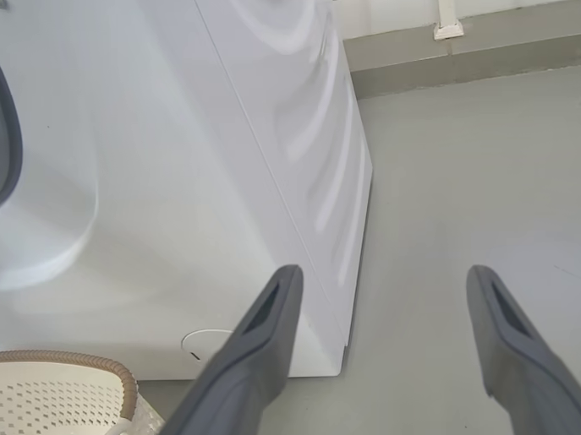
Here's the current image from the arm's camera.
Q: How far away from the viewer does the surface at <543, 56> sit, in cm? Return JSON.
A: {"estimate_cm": 79}
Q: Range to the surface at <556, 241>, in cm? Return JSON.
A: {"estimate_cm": 49}
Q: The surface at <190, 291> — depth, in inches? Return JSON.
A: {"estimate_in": 15}
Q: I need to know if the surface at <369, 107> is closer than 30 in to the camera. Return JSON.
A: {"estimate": false}
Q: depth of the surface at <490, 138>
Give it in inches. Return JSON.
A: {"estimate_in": 27}
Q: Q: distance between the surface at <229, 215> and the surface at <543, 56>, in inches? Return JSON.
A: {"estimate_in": 32}
